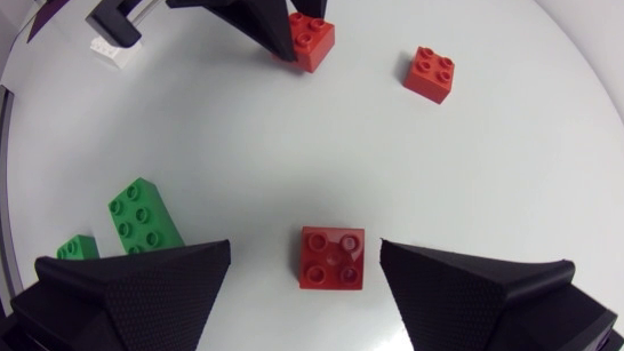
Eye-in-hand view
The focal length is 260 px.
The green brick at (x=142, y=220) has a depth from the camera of 12 centimetres.
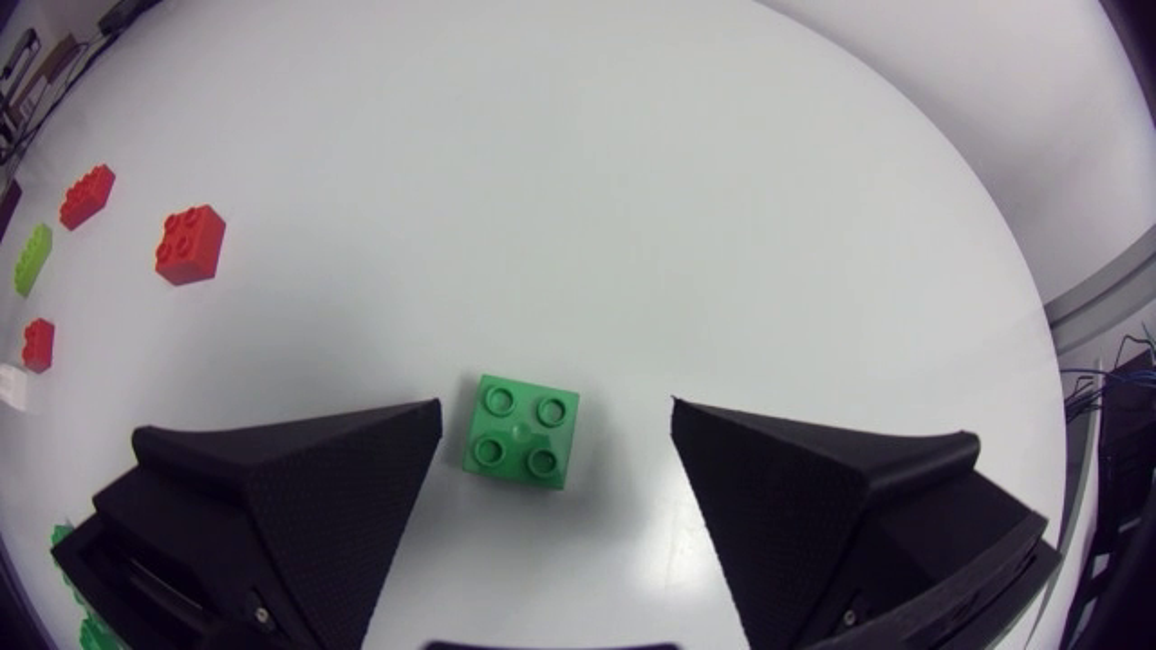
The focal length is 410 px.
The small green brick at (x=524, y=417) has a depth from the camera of 12 centimetres.
